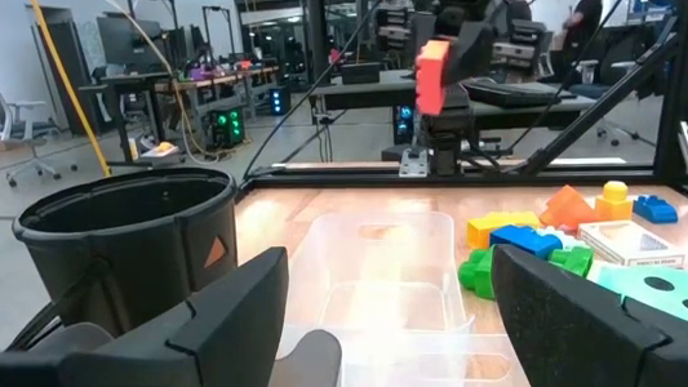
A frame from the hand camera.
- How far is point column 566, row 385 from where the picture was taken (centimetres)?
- 7.6cm
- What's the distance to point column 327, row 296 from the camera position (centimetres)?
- 45.5cm
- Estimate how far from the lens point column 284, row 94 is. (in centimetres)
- 511.6cm
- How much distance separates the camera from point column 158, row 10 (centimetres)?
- 457.7cm
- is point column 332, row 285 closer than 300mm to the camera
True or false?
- False
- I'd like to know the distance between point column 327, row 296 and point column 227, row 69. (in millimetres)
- 4695mm
